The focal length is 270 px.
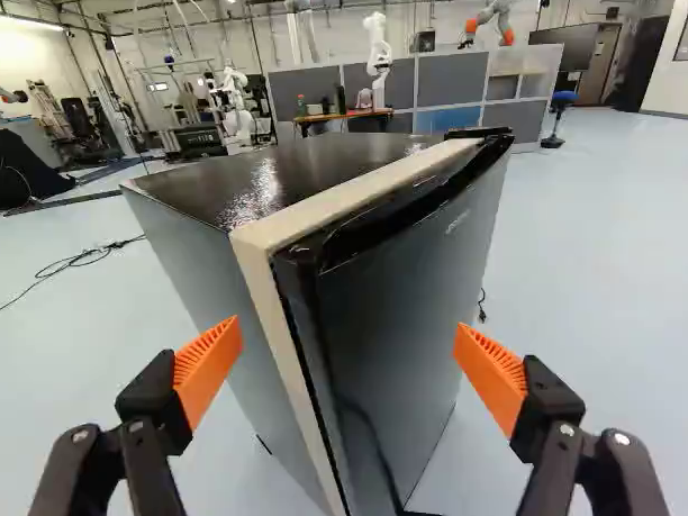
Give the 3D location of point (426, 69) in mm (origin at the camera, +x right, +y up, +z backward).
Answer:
(985, 2238, -3218)

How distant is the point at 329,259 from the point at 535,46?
14.621 feet

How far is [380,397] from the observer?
312 mm

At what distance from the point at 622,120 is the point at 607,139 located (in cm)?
256.1

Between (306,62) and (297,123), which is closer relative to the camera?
(297,123)

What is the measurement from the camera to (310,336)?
20.2 cm

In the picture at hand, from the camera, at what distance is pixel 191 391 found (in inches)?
4.79

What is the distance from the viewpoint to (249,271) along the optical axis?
218 mm

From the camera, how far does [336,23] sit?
670.6 centimetres

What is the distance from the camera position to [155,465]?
0.287 feet

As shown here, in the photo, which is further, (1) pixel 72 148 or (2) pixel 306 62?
(1) pixel 72 148

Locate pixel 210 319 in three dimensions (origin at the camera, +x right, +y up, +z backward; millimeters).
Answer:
(-201, -94, -407)

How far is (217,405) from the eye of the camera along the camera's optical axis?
93.6cm

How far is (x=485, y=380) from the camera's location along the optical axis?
0.14 meters

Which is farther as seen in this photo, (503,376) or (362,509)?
(362,509)

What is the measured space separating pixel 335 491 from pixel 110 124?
837.7 centimetres

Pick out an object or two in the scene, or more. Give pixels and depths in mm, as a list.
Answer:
- fridge (403, 313): 290 mm

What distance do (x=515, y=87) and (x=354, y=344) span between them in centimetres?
436.8
